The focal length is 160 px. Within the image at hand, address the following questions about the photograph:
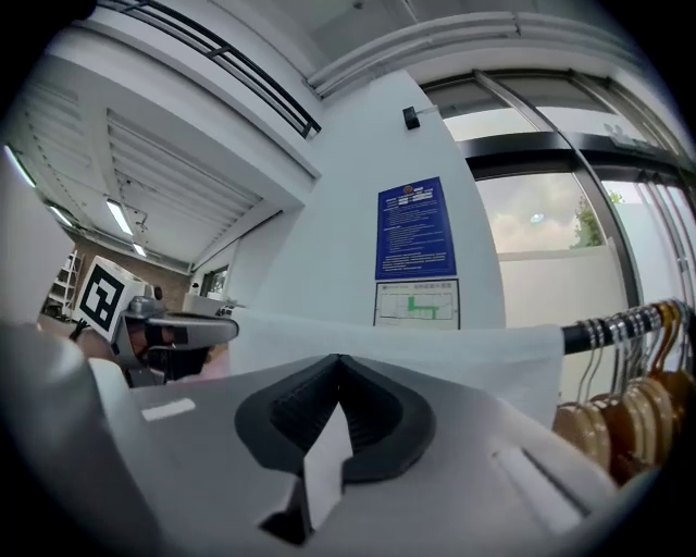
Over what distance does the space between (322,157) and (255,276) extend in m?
1.23

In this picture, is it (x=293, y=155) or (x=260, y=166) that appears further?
(x=293, y=155)

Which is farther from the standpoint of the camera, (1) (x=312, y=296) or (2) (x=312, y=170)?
(2) (x=312, y=170)

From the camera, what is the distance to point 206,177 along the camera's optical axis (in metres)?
1.17

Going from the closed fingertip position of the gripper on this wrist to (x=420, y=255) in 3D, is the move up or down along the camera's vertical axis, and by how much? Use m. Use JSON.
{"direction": "up", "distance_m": 0.129}

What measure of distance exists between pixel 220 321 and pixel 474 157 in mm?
1402

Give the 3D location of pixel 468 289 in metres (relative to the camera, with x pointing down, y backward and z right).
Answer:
(0.044, -0.450, 0.383)

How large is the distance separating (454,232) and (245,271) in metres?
1.70

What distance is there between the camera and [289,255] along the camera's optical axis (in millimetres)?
1079

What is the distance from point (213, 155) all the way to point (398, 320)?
1.36 meters

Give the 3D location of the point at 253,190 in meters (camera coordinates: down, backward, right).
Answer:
(-0.629, -1.046, -0.687)

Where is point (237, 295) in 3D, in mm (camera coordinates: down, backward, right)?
(194, -1452, -1081)

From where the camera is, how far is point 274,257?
1198mm

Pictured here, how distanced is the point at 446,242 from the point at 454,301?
0.697ft

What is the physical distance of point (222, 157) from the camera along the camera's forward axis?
73.6cm

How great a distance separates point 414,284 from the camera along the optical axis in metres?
0.55

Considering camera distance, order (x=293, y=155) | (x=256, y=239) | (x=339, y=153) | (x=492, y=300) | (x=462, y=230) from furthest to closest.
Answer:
1. (x=256, y=239)
2. (x=339, y=153)
3. (x=293, y=155)
4. (x=462, y=230)
5. (x=492, y=300)

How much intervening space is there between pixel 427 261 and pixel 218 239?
3175mm

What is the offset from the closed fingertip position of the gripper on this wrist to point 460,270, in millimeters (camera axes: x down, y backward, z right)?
(-71, -372, 381)

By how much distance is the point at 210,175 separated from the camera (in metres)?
1.16

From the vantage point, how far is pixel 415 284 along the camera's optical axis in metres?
0.55

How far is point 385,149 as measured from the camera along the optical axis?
849 millimetres

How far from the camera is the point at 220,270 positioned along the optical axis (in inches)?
127.57

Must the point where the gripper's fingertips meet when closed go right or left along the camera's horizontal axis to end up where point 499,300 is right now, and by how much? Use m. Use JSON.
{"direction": "right", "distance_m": 0.469}

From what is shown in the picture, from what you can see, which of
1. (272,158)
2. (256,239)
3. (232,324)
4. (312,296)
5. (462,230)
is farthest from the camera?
(256,239)

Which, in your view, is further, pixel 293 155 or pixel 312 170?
pixel 312 170

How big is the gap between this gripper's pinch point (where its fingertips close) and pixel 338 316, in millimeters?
611
